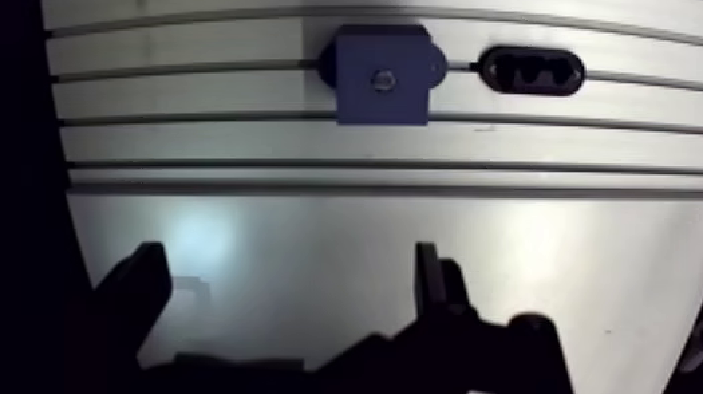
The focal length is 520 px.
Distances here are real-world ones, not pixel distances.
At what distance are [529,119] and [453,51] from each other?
0.105m

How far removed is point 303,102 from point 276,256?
0.556ft

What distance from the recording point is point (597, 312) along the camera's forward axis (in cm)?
56.5

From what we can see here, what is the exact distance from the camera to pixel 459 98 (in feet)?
1.557

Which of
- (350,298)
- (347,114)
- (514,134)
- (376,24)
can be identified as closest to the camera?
(347,114)

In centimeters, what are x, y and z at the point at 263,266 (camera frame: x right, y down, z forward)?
(-9.7, 7.5, 55.3)

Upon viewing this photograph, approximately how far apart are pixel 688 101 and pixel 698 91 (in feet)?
0.053

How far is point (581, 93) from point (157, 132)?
431 millimetres

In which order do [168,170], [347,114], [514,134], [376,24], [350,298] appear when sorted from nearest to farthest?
[347,114]
[376,24]
[514,134]
[168,170]
[350,298]

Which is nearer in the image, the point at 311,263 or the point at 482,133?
the point at 482,133

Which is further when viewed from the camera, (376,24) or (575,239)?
(575,239)

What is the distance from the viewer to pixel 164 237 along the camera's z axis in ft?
1.774

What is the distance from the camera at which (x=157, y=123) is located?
1.636 feet

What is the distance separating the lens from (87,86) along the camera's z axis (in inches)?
18.96

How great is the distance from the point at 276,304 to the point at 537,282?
11.74 inches

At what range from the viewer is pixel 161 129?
0.500 meters

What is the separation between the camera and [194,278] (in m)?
0.566

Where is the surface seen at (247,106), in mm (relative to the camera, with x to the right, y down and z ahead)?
(-102, -87, 487)

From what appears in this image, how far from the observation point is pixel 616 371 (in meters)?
0.609

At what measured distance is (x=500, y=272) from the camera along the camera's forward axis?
54.7cm

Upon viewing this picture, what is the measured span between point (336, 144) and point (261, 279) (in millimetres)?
177

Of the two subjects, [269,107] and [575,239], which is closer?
[269,107]

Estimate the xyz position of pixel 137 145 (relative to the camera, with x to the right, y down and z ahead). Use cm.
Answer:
(-22.8, -5.4, 50.9)
